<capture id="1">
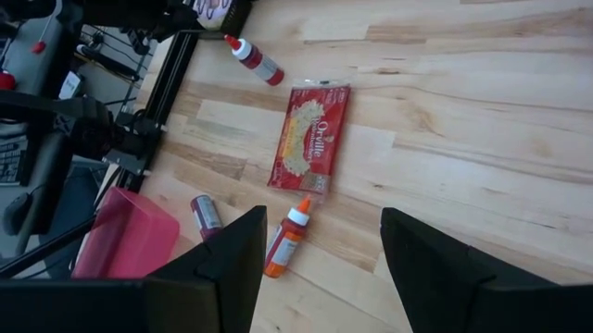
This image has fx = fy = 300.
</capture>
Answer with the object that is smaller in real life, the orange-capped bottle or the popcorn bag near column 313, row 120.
The orange-capped bottle.
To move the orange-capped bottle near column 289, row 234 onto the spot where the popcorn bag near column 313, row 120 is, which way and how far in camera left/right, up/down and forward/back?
Right by 3.4 cm, then up by 15.7 cm, then forward by 4.5 cm.
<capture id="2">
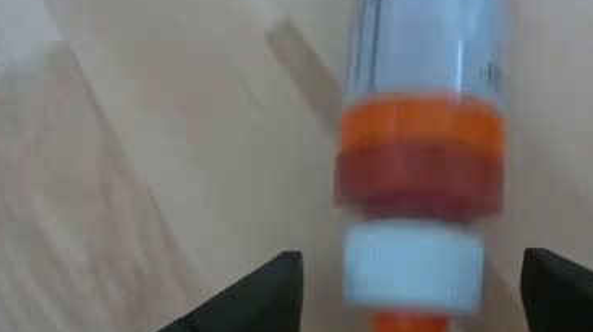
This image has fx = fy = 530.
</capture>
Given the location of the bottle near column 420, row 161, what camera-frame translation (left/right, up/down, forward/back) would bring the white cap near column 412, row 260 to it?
Right by 0.2 cm, then up by 1.8 cm, then forward by 0.2 cm.
